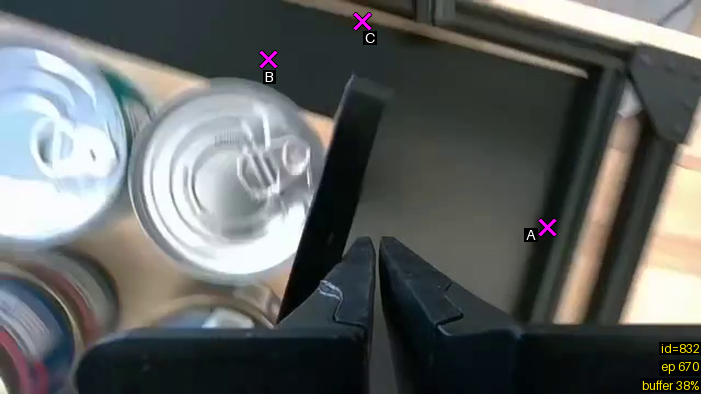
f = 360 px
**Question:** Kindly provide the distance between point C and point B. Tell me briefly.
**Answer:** Straight line: 2.9 inches.

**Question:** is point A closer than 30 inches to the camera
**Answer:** yes

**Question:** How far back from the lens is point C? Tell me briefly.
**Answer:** 10.1 inches from the camera.

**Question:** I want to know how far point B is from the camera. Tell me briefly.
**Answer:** Close to 10.1 inches.

